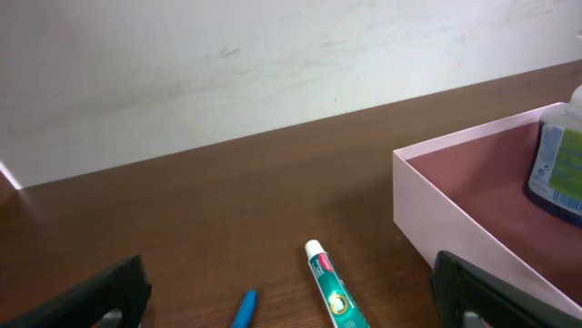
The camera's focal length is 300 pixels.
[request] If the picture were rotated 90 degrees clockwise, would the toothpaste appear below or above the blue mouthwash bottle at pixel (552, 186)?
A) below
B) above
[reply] B) above
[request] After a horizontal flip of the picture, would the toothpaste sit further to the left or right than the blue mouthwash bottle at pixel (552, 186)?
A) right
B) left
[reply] A) right
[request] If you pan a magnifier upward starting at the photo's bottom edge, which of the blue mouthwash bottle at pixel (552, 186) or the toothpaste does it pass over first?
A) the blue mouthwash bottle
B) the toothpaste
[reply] B) the toothpaste
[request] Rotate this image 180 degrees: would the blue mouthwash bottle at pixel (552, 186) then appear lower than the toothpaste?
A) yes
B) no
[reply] A) yes
